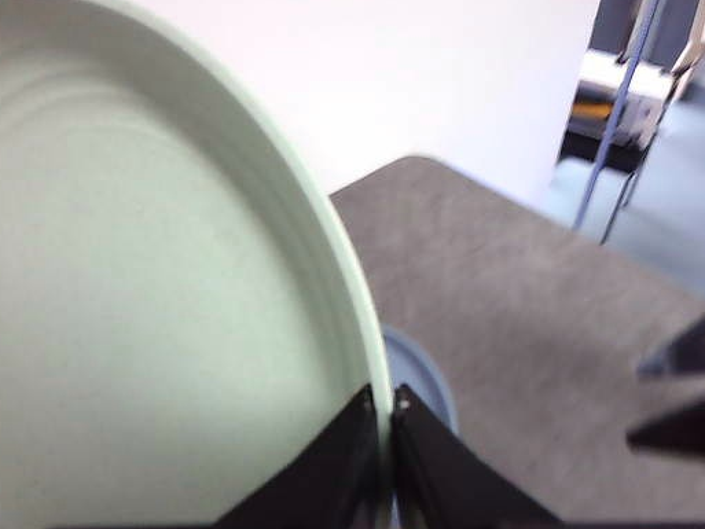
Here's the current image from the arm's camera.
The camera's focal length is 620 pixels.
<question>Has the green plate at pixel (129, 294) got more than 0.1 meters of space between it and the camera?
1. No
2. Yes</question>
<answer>2</answer>
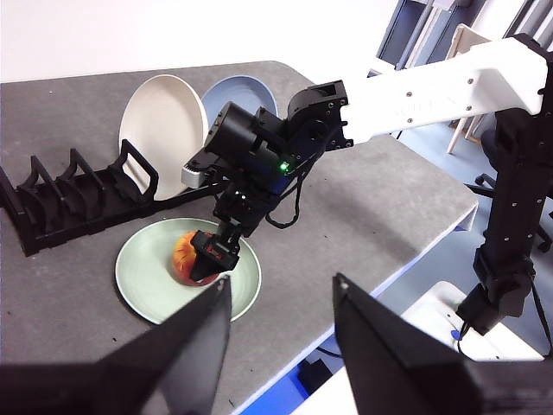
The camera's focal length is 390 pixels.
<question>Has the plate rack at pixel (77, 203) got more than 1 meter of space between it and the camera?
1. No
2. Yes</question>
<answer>1</answer>
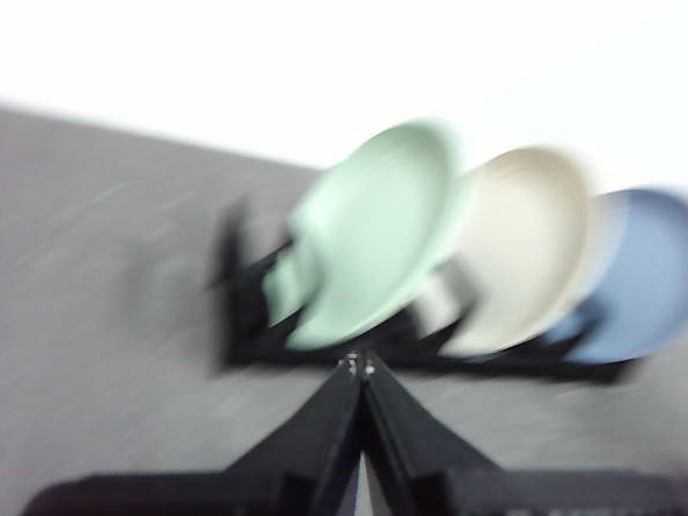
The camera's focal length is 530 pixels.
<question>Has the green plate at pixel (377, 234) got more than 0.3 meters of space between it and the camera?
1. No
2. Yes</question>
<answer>2</answer>
